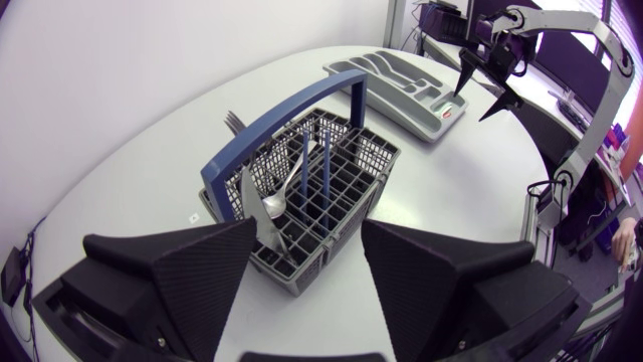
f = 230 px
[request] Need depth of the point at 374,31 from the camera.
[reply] 112.8 cm
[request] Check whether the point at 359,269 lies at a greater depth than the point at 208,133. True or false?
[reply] false
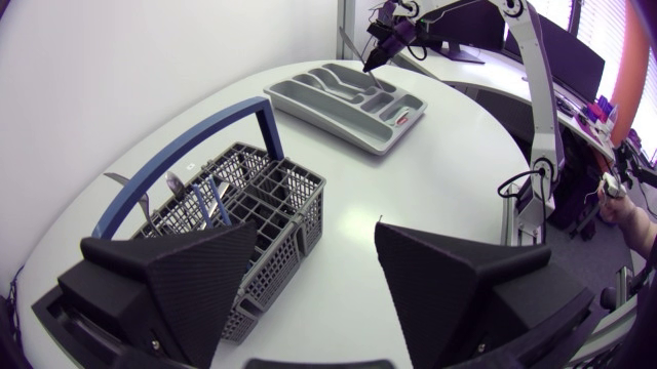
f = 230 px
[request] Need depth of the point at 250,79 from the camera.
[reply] 77.9 cm
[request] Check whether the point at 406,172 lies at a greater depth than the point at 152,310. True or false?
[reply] true
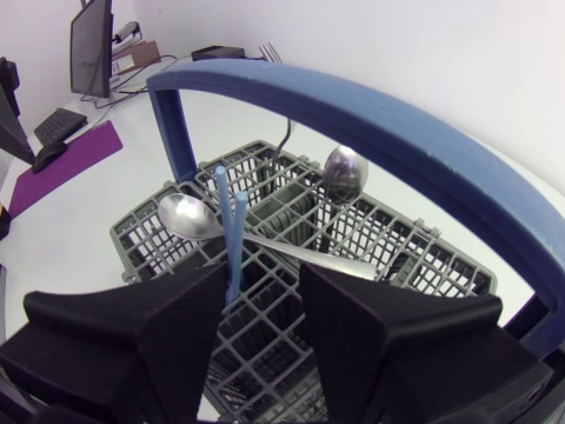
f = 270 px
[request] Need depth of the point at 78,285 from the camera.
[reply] 26.2 cm
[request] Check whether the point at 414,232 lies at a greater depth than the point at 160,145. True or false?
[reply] false
